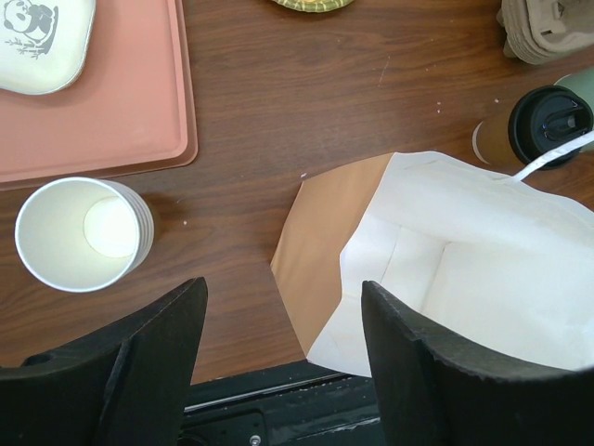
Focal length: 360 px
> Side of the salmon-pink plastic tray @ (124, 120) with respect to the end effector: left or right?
For the salmon-pink plastic tray @ (124, 120), it's left.
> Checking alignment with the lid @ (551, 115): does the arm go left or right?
That's right.
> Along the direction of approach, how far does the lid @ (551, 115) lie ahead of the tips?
Close to 24.9 cm.
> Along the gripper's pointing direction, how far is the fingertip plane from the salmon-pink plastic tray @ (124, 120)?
26.4 cm or so.
